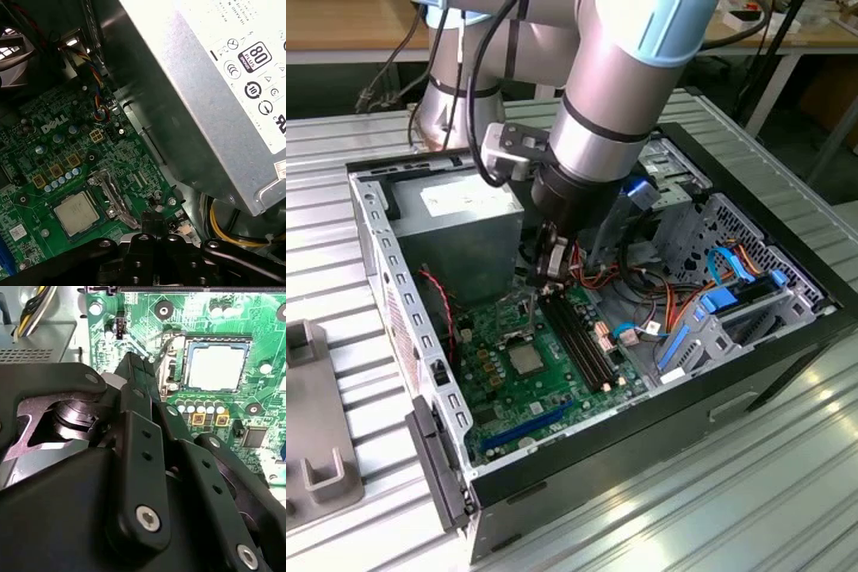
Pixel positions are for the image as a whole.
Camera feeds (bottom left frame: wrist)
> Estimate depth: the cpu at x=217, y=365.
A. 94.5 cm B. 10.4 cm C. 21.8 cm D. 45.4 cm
C
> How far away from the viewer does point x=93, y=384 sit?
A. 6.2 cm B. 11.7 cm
B
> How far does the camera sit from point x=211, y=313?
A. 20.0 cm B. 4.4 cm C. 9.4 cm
A
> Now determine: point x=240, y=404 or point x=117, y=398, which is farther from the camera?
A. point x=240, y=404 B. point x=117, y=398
A
